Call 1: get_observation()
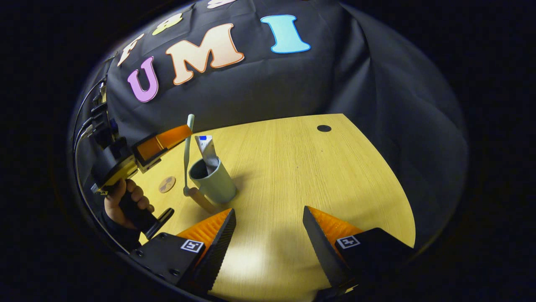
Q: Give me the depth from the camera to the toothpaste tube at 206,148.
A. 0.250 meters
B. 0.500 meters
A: A.
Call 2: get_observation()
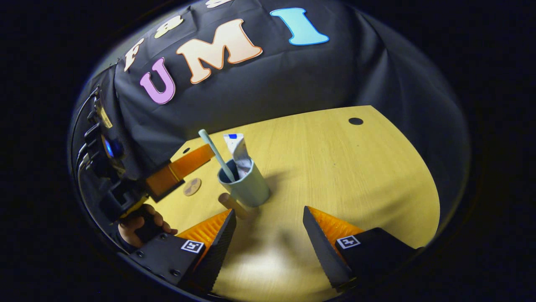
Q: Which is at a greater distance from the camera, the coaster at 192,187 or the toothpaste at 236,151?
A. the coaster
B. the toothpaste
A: A.
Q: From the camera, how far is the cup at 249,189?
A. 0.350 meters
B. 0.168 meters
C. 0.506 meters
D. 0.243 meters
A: D.
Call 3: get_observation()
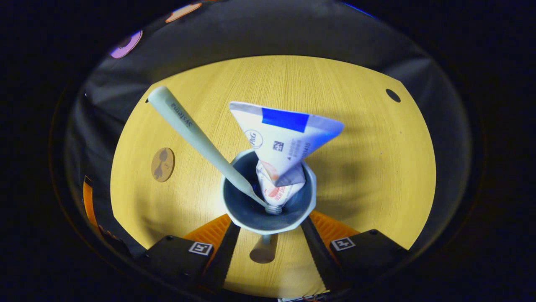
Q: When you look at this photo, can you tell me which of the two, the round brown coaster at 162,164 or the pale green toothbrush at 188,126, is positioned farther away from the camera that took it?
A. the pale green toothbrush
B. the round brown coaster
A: B.
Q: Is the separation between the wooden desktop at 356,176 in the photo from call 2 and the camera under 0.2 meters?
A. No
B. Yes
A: A.
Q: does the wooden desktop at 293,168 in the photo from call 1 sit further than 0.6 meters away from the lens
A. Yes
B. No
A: B.
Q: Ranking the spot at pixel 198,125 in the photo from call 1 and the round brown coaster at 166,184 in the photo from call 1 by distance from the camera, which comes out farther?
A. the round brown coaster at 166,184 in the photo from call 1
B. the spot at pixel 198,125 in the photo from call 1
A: B.
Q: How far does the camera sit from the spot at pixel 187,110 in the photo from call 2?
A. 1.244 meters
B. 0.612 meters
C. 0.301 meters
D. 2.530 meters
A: B.
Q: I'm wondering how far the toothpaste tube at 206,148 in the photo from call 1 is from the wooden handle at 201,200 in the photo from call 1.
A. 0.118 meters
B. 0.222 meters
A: A.
